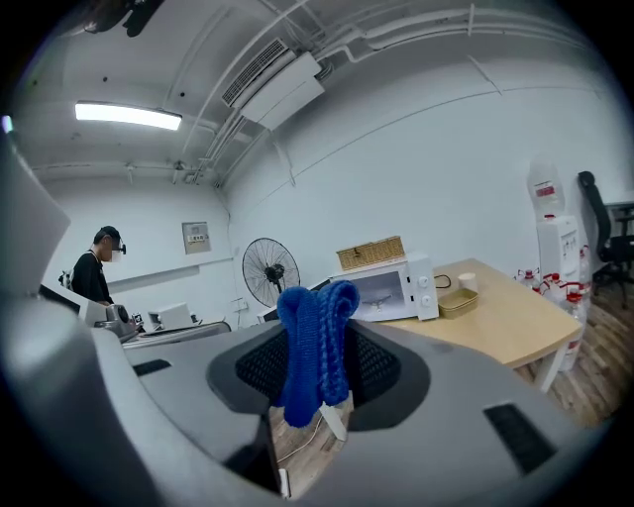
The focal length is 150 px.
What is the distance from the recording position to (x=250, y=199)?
2.42m

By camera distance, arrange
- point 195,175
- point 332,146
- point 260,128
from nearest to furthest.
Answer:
1. point 332,146
2. point 260,128
3. point 195,175

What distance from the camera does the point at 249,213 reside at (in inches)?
96.88

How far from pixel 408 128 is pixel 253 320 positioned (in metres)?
3.80

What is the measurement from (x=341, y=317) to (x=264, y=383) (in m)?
0.06

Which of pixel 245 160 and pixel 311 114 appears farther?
pixel 245 160

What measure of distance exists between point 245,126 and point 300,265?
2.42m

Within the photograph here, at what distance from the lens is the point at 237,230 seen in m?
2.71

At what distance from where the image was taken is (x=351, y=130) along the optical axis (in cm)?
140.7

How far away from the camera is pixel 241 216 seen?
260.8 centimetres

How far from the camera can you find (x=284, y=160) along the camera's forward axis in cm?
191.2

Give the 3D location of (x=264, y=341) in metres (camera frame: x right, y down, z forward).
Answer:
(-0.030, 0.051, 0.073)

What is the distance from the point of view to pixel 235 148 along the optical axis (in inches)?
86.78

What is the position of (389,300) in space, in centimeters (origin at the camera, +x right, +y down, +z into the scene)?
(36.3, 26.5, 71.1)

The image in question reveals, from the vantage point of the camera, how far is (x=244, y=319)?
2790 mm

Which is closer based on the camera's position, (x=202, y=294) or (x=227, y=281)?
(x=202, y=294)

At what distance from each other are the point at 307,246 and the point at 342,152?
1.18m

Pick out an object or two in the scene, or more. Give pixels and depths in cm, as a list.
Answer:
- blue cloth [314, 342]: 8.7 cm
